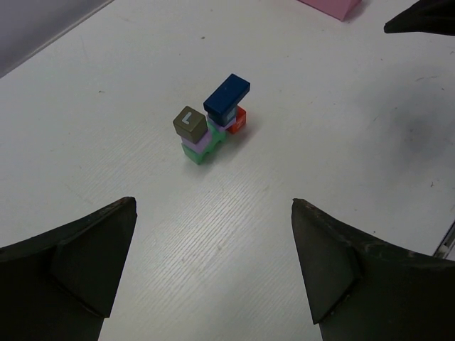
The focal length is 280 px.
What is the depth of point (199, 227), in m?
0.372
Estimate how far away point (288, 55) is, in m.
0.481
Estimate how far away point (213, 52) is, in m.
0.492
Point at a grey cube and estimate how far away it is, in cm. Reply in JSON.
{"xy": [190, 123], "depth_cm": 33.2}
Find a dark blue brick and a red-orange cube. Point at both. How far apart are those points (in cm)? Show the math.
Dark blue brick: at (227, 96), depth ≈ 34.6 cm
Red-orange cube: at (239, 122), depth ≈ 41.0 cm
Offset in the image plane ≈ 2.7 cm
Depth offset = 41.0 − 34.6 = 6.4 cm
Distance = √(offset in the image plane² + depth offset²) = √(2.7² + 6.4²) = 6.9 cm
